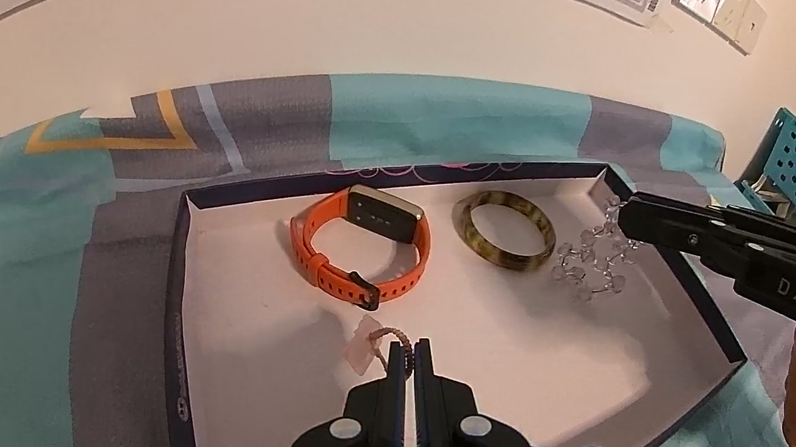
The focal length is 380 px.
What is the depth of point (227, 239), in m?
0.193
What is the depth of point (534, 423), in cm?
16.0
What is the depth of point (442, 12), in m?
0.242
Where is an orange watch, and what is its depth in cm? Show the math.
Location: (383, 214)
Edges: (307, 276), (424, 214)
Size in the image = sqrt((424 - 307)^2 + (276 - 214)^2) = 132 px
True size: about 6.8 cm
Depth = focal length * true size / size in the image = 380 * 6.8 / 132 = 19.6 cm
